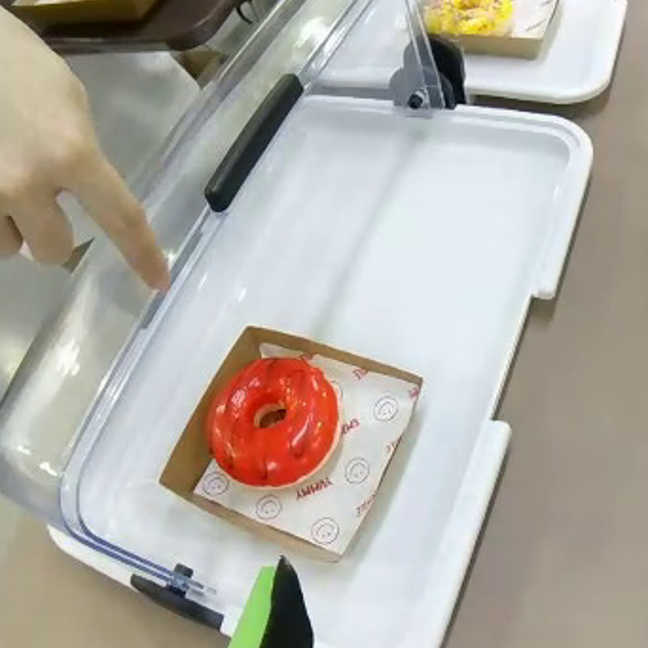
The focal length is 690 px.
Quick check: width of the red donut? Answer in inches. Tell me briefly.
Roughly 3.3 inches.

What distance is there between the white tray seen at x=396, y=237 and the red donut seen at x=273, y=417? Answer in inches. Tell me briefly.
Just about 7.3 inches.

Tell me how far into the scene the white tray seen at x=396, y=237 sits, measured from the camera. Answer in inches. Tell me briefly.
20.8 inches or so.

